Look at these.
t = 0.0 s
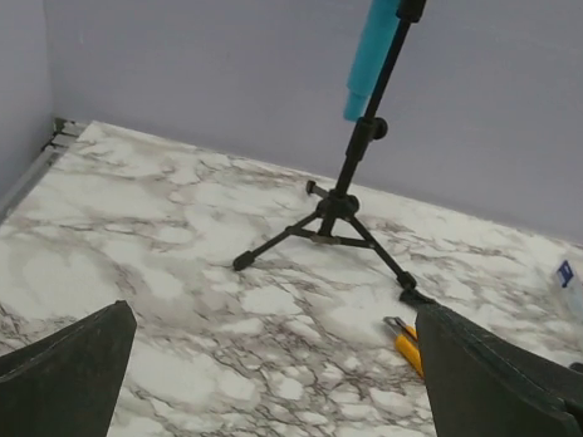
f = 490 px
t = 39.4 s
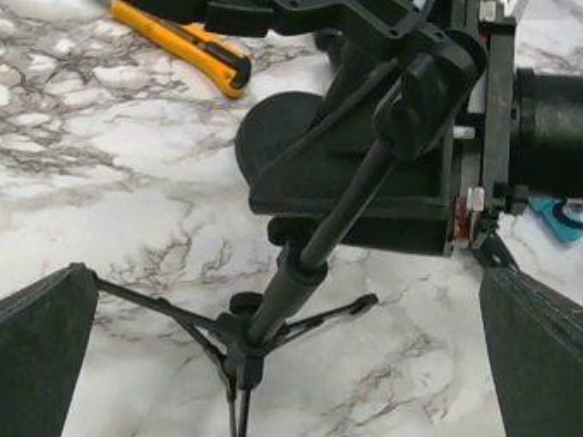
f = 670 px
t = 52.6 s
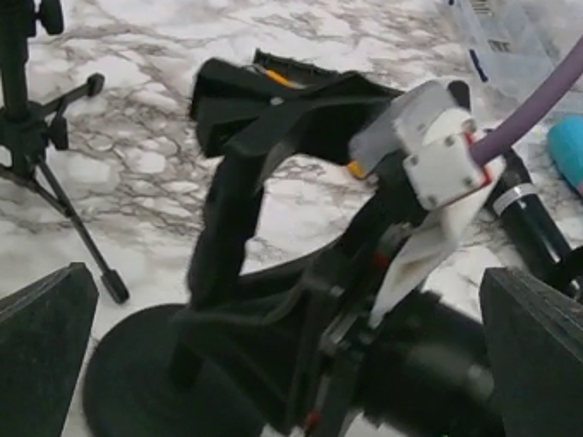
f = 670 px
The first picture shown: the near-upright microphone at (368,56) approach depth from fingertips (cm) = 38.9
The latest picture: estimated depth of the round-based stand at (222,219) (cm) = 26.3
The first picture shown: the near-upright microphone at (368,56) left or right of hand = right
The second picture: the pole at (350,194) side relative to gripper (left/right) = right
